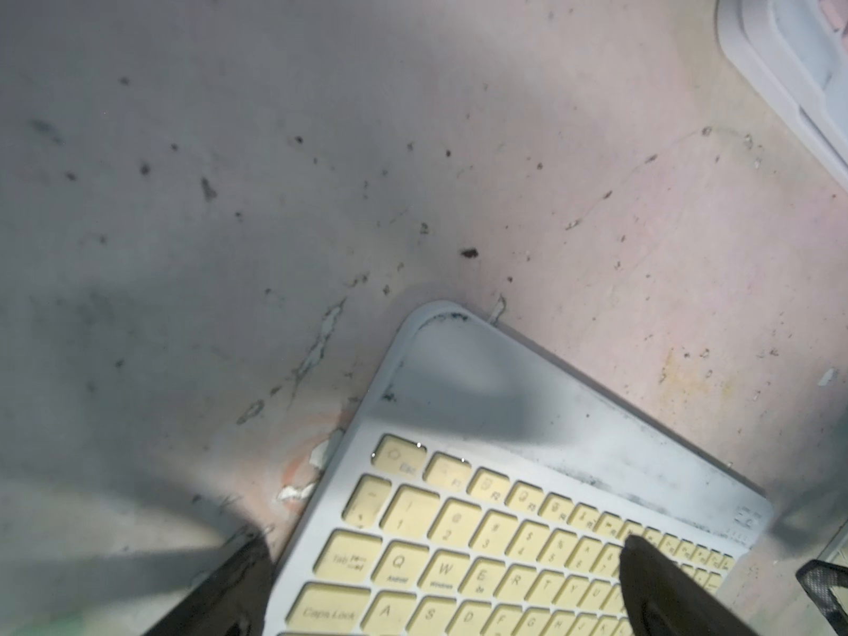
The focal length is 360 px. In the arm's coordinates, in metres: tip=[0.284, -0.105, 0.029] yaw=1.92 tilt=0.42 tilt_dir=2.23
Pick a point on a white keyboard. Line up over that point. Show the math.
White keyboard: at (451, 537)
Going straight down, the gripper lands at: (425, 499)
Error right in the image ≈ 0.008 m
Error up in the image ≈ -0.018 m
Image right, in the arm's axes = (cos(yaw), sin(yaw)) = (cos(1.92), sin(1.92)) = (-0.342, 0.940)
Image up, in the arm's axes = (-sin(yaw), cos(yaw)) = (-0.940, -0.342)
Move = error right × image right + error up × image up = 0.008 × (-0.342, 0.940) + (-0.018) × (-0.940, -0.342) = (0.014, 0.014) m
Target = tip + move = (0.284, -0.105) + (0.014, 0.014) = (0.298, -0.091) m
Distance to move = √(0.014² + 0.014²) = 0.01980 m
Lined up already (within 0.02 m)? 0.01980 < 0.02, so yes
